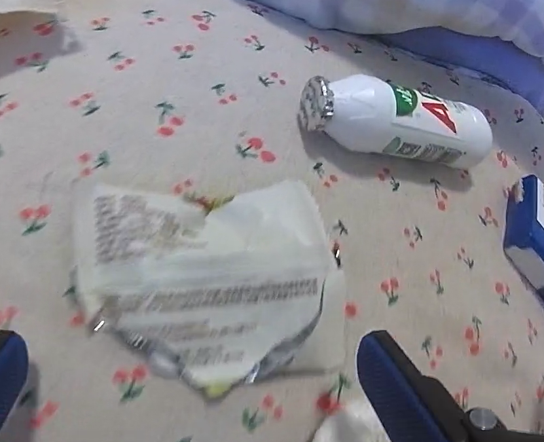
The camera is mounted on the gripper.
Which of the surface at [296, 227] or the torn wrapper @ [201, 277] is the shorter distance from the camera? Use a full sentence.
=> Between the surface at [296, 227] and the torn wrapper @ [201, 277], the one closer to the camera is the torn wrapper @ [201, 277].
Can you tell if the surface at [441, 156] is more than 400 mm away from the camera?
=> nope
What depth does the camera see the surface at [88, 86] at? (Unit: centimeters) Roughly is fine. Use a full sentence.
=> Looking through the camera, the surface at [88, 86] is about 16 cm away.
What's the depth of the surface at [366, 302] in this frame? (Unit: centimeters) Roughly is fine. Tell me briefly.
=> The surface at [366, 302] sits 17 cm from the camera.
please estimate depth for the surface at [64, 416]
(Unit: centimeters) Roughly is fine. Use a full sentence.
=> The distance between the lens and the surface at [64, 416] is 11 cm.
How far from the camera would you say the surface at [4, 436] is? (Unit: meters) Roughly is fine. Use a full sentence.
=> Looking through the camera, the surface at [4, 436] is about 0.10 m away.
